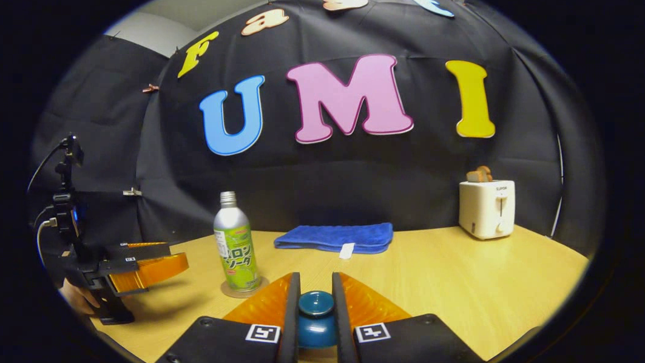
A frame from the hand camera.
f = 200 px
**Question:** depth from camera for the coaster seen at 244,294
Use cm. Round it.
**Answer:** 27 cm.

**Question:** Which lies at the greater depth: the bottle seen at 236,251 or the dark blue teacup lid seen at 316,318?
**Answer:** The bottle.

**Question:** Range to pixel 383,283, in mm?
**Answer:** 294 mm.

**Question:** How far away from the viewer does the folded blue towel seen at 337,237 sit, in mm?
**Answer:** 565 mm.

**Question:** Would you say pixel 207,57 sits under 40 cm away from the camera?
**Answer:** Nope.

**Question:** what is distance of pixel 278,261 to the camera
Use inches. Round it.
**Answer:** 18 in.

